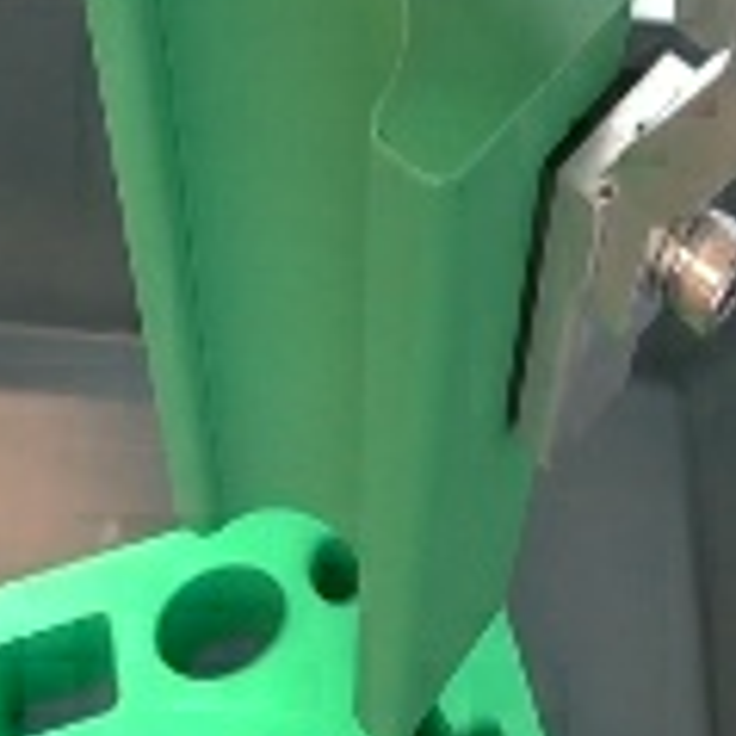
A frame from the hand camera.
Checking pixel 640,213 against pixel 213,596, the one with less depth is pixel 640,213.
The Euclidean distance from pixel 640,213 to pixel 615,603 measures 37.6cm.
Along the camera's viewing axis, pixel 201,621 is 43.1cm out.
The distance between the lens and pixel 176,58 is 13.6cm.
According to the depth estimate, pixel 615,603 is 46.1cm from the camera.
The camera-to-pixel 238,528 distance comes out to 42.3cm.
